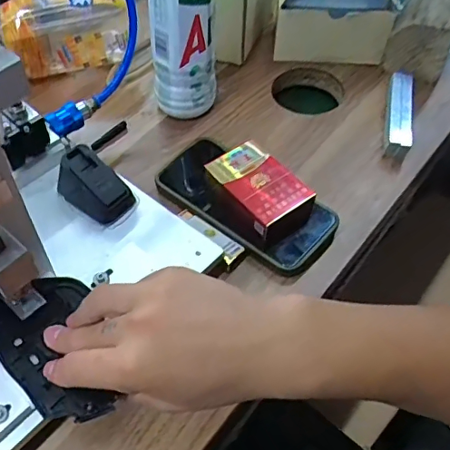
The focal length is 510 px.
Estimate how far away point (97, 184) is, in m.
0.421
